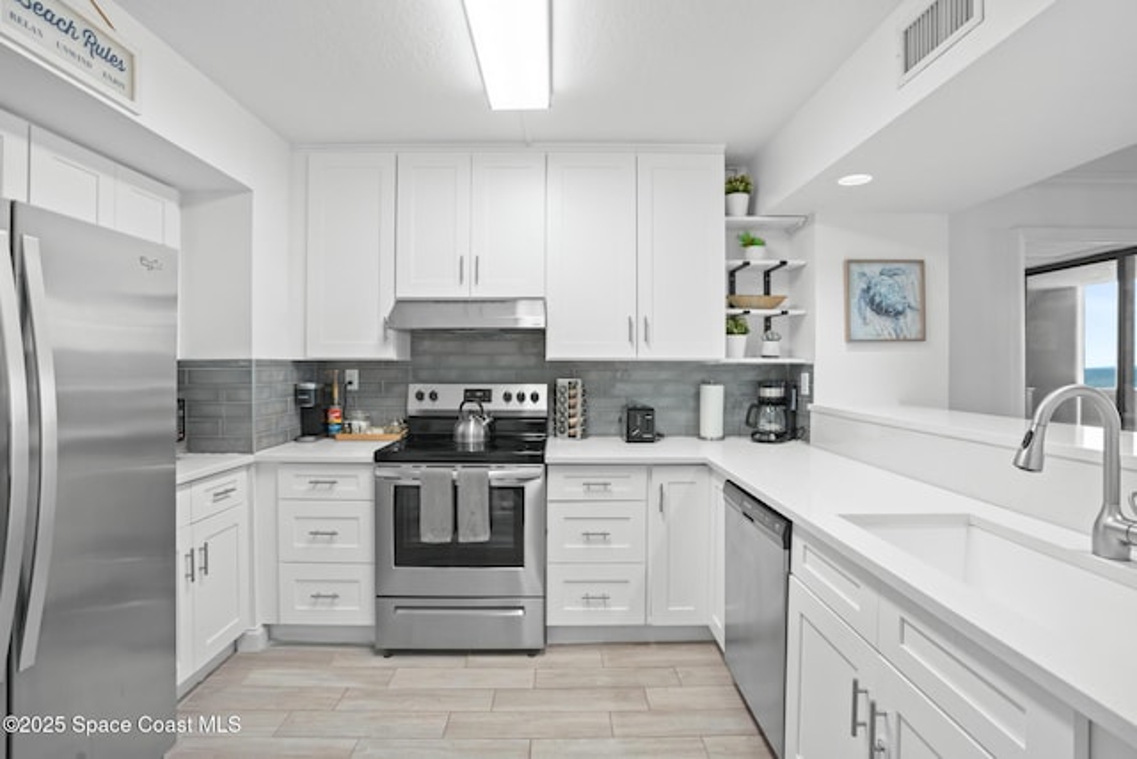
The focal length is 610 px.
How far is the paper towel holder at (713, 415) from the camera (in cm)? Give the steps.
Edges: (711, 383), (711, 440)
Actual size: about 31.2 cm
Apparent size = 440 - 383 = 57 px
Depth = focal length * actual size / apparent size = 610 * 31.2 / 57 = 333.9 cm
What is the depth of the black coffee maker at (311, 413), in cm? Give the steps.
Edges: (308, 381), (313, 439)
Actual size: about 31.3 cm
Apparent size = sqrt((313 - 308)^2 + (439 - 381)^2) = 58 px
Depth = focal length * actual size / apparent size = 610 * 31.3 / 58 = 329.2 cm
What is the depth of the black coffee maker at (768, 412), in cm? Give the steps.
Edges: (771, 381), (771, 443)
Actual size: about 33.7 cm
Apparent size = 443 - 381 = 62 px
Depth = focal length * actual size / apparent size = 610 * 33.7 / 62 = 331.6 cm
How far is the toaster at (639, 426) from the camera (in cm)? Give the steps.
Edges: (641, 404), (641, 443)
Actual size: about 20.1 cm
Apparent size = 443 - 404 = 39 px
Depth = focal length * actual size / apparent size = 610 * 20.1 / 39 = 314.4 cm
